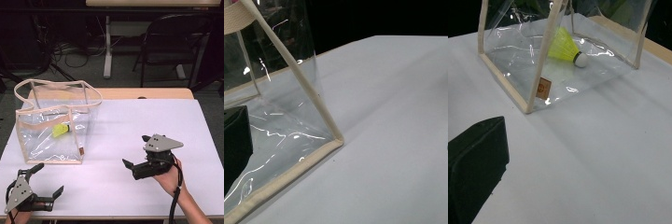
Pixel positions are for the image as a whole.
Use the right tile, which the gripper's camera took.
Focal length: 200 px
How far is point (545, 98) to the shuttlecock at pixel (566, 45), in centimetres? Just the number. 14.6
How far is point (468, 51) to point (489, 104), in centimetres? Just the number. 17.4
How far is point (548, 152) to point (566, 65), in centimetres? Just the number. 20.2
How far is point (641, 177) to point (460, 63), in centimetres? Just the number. 37.3
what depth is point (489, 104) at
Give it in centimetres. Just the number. 33.1
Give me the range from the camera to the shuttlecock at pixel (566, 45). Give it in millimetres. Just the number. 394
